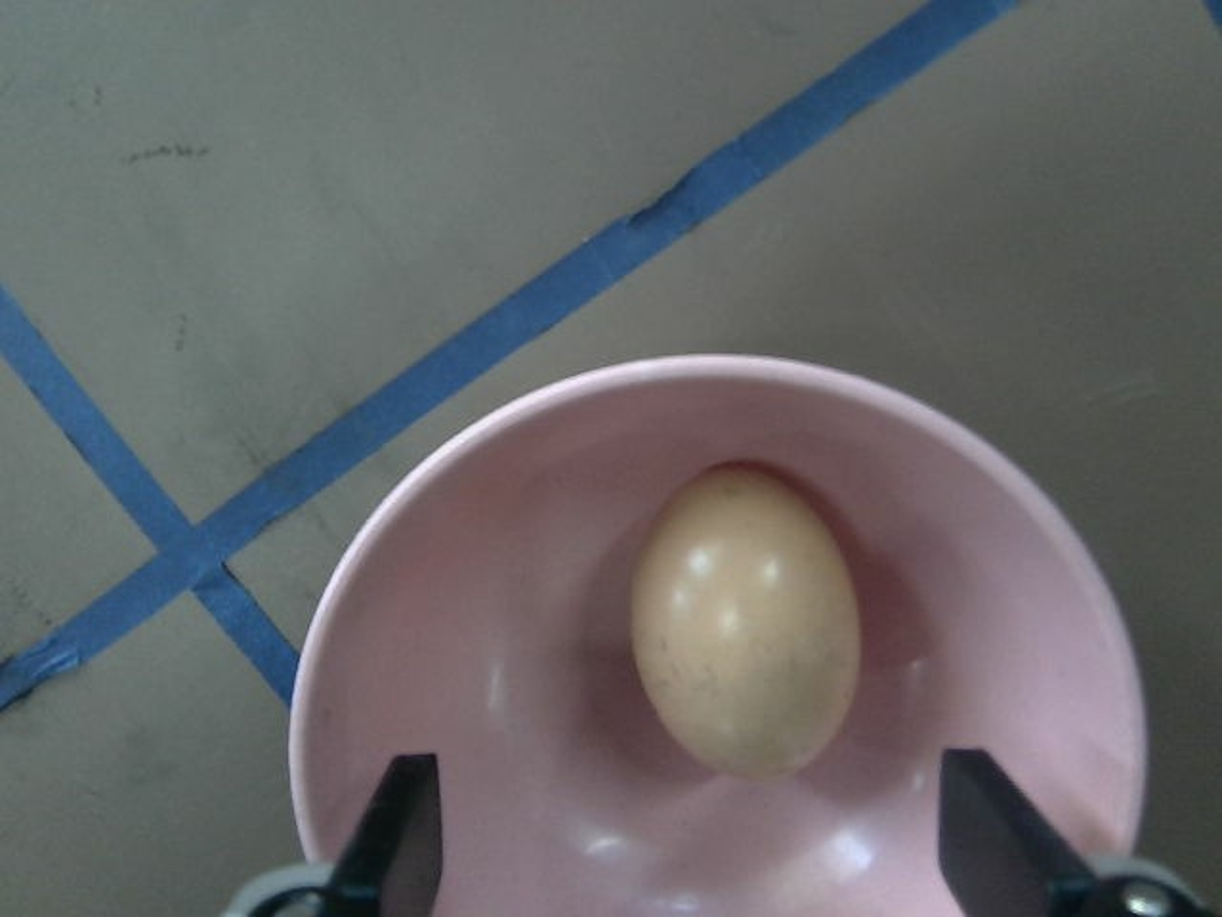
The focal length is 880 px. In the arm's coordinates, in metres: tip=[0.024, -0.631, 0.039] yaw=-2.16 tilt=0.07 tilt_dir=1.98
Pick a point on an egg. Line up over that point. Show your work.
Egg: at (745, 602)
Spot straight below the gripper: (683, 769)
Error right in the picture ≈ 0.010 m
Error up in the picture ≈ 0.033 m
Picture right, in the arm's axes = (cos(yaw), sin(yaw)) = (cos(-2.16), sin(-2.16)) = (-0.556, -0.831)
Picture up, in the arm's axes = (-sin(yaw), cos(yaw)) = (0.831, -0.556)
Move = error right * picture right + error up * picture up = 0.010 * (-0.556, -0.831) + 0.033 * (0.831, -0.556) = (0.022, -0.027) m
New position = tip + move = (0.024, -0.631) + (0.022, -0.027) = (0.046, -0.658) m
Distance to move = sqrt(0.022^2 + (-0.027)^2) = 0.035 m
Already lined up (within 0.02 m)? 0.035 >= 0.02, so no
